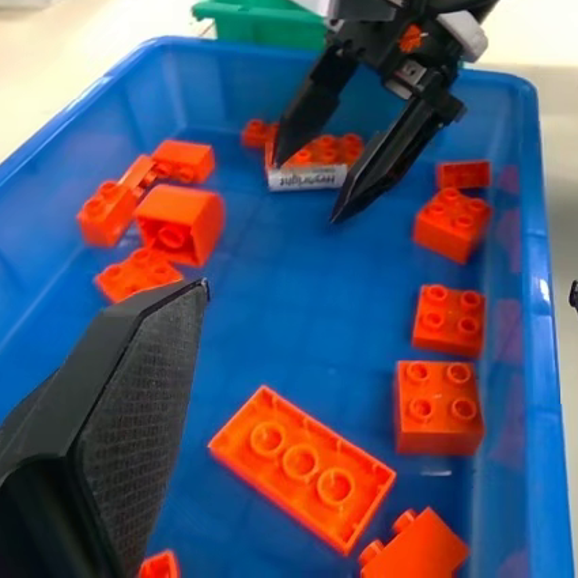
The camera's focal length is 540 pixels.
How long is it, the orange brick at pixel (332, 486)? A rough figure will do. Roughly 57 mm at its longest.
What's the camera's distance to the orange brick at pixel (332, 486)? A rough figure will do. The orange brick at pixel (332, 486) sits about 175 mm away.
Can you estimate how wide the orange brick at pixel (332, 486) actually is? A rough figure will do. I'd put it at 29 mm.
